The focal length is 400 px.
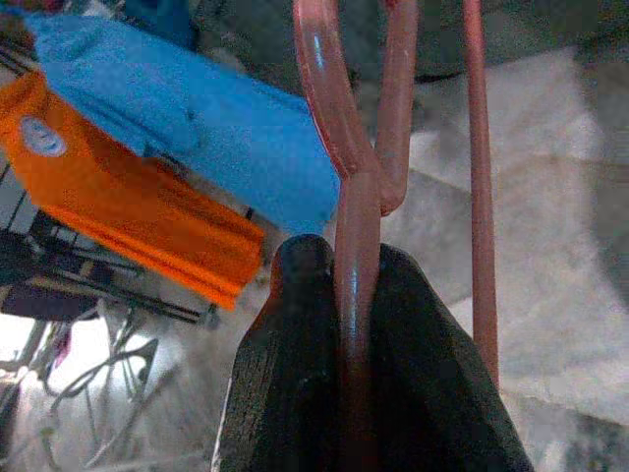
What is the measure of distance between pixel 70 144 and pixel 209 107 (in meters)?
0.249

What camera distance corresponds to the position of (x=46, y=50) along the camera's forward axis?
1.896ft

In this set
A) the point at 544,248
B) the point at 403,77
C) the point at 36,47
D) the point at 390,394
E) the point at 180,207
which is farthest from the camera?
the point at 180,207

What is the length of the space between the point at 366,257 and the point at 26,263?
4.346ft

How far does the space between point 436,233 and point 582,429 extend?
0.426 metres

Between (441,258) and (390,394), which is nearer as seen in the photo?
(390,394)

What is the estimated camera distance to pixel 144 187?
0.816 metres

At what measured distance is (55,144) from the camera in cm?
67.5

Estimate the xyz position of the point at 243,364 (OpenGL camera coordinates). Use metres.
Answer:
(-0.011, -0.020, -0.062)

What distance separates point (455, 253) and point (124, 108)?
0.669 m

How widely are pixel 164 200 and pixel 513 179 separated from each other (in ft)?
2.390

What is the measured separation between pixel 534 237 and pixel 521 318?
0.152 m

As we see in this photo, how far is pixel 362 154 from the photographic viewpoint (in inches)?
2.96

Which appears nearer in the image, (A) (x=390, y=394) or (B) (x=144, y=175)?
(A) (x=390, y=394)

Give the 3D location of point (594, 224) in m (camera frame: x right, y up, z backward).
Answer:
(0.474, 0.019, -0.674)

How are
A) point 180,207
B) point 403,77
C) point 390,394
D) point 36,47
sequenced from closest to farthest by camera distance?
point 390,394
point 403,77
point 36,47
point 180,207

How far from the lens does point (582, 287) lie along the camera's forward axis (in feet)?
2.141

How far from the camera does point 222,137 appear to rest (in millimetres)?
741

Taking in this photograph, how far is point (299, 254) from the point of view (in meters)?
0.082

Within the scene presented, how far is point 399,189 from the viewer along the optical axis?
0.292 feet

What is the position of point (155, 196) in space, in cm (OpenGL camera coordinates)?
(-33.7, 8.3, -83.3)

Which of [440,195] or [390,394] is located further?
[440,195]

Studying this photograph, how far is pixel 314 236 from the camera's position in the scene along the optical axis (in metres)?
0.090
